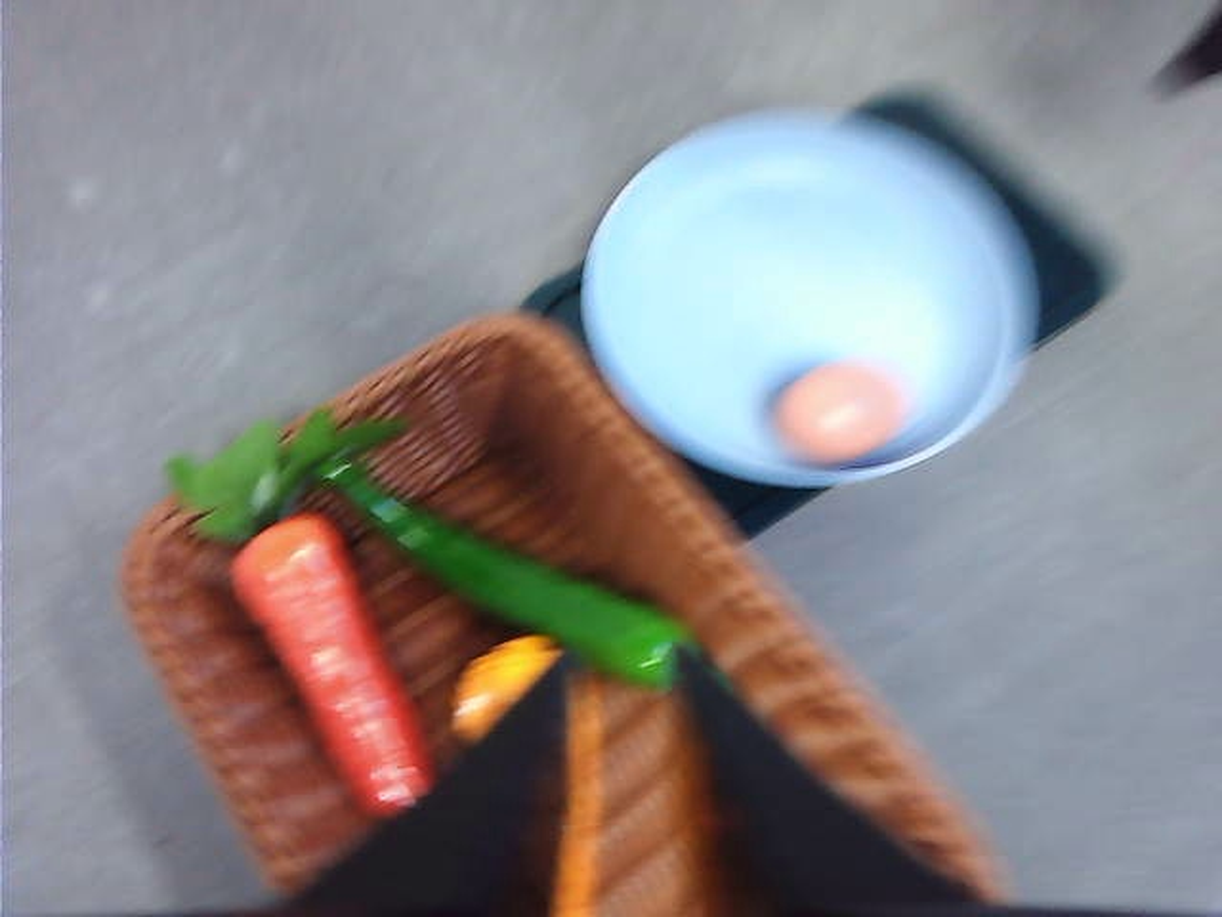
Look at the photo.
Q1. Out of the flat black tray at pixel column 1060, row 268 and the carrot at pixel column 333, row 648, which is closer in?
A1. the carrot

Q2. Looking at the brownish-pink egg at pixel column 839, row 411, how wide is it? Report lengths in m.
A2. Something like 0.054 m.

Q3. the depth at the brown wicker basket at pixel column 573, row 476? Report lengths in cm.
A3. Somewhere near 37.9 cm.

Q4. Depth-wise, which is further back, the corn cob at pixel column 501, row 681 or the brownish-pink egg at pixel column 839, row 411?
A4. the brownish-pink egg

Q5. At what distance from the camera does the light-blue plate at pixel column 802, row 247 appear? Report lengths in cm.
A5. It's roughly 45.8 cm from the lens.

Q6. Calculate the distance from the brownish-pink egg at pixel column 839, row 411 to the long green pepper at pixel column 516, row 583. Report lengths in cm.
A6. It comes to 15.7 cm.

